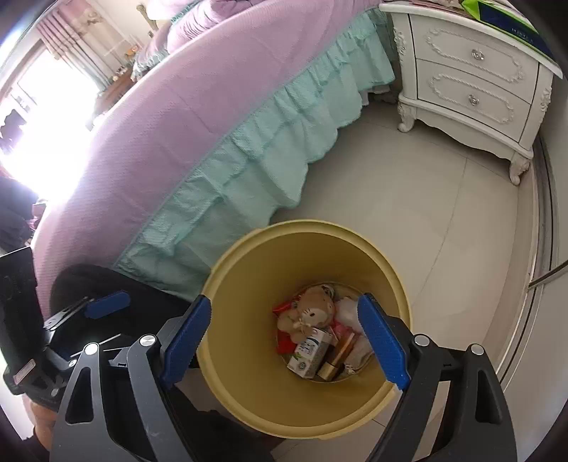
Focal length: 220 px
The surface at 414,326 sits 0.398 m from the camera.
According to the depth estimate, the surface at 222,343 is 0.309 m from the camera.
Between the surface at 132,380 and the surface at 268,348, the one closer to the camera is the surface at 132,380.
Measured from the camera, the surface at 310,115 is 0.418 m away.
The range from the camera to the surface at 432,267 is 0.432 m.
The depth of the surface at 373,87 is 0.541 m.
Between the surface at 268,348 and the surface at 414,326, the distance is 0.331 m.
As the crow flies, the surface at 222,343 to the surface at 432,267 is 0.482 m.
